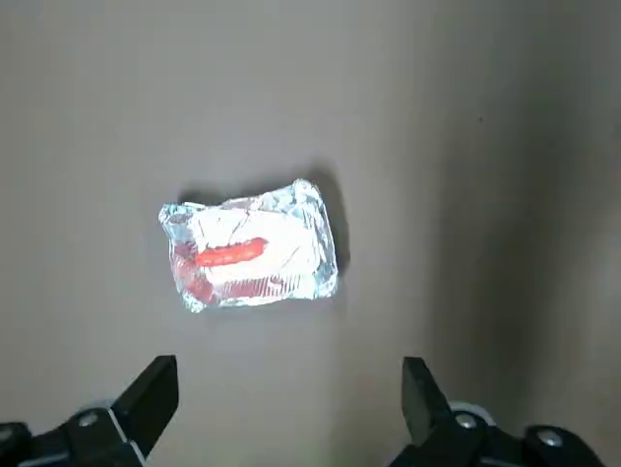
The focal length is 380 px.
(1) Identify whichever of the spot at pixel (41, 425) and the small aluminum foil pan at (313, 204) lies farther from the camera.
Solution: the spot at pixel (41, 425)
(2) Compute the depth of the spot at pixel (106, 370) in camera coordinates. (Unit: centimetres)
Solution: 61.3cm
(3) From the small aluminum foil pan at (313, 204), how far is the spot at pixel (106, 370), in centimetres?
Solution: 43.9cm
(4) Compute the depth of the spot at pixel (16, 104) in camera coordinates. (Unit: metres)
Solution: 0.534m
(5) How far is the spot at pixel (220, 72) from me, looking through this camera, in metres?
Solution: 0.503m
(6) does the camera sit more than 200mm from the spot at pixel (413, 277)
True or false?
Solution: true
